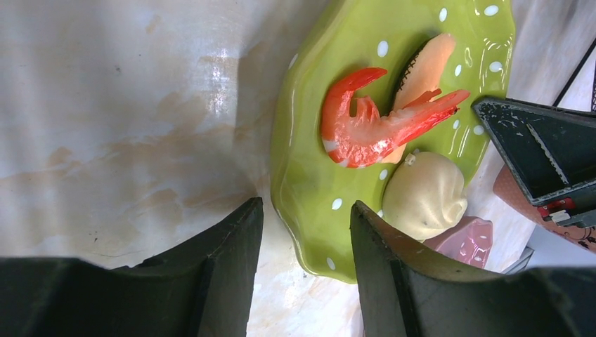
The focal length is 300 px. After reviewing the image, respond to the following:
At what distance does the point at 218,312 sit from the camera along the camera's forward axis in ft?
0.251

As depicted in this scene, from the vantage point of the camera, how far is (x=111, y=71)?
3.80 inches

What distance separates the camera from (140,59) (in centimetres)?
10.0

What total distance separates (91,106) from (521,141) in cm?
25.4

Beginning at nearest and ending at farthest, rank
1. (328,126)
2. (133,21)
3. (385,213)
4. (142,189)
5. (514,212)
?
1. (133,21)
2. (142,189)
3. (328,126)
4. (385,213)
5. (514,212)

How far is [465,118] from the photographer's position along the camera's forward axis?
0.227m

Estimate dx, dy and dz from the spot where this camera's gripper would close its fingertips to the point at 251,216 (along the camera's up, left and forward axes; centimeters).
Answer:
(0.0, 2.1, -2.7)

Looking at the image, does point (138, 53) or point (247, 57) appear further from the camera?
point (247, 57)

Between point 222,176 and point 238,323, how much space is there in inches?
2.42

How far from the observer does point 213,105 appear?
0.121 m

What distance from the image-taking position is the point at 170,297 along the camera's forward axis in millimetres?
49

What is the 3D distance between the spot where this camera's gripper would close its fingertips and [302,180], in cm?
1.3

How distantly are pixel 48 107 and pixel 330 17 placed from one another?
104mm

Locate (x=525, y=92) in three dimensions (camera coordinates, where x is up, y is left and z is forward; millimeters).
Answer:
(77, -225, 304)

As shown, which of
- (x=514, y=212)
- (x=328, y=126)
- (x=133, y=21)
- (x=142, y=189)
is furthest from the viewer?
(x=514, y=212)

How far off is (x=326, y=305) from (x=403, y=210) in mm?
101

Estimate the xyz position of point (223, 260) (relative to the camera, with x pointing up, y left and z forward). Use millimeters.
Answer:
(-25, 21, 81)

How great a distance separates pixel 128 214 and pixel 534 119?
24.9 centimetres

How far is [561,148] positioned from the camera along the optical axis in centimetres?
20.3

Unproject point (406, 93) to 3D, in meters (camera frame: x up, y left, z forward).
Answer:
(0.039, -0.054, 0.157)

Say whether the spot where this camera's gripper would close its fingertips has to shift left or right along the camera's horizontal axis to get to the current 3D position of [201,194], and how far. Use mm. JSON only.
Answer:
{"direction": "left", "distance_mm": 44}

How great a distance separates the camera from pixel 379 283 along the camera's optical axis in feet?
0.292

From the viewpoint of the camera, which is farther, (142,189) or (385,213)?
(385,213)

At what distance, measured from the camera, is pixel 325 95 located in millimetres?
137

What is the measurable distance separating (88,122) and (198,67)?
4.1 centimetres

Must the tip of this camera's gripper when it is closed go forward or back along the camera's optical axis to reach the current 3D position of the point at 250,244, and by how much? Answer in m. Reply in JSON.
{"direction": "back", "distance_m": 0.032}

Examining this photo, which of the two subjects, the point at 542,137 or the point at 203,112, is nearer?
the point at 203,112
